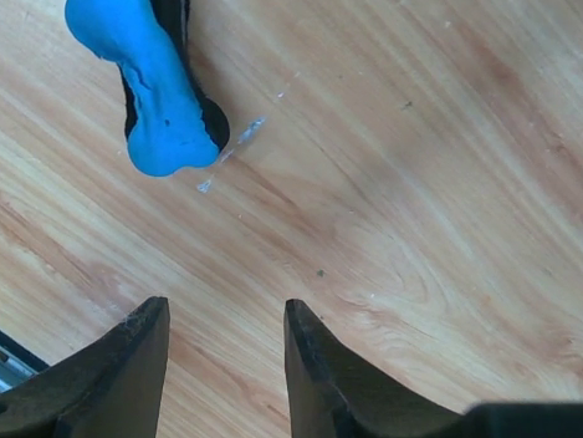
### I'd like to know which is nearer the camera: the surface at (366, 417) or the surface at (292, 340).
the surface at (366, 417)

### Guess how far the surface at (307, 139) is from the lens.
8.6 in

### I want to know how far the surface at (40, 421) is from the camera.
2.5 in

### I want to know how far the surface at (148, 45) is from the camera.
7.1 in

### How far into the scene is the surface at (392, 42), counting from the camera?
7.8 in

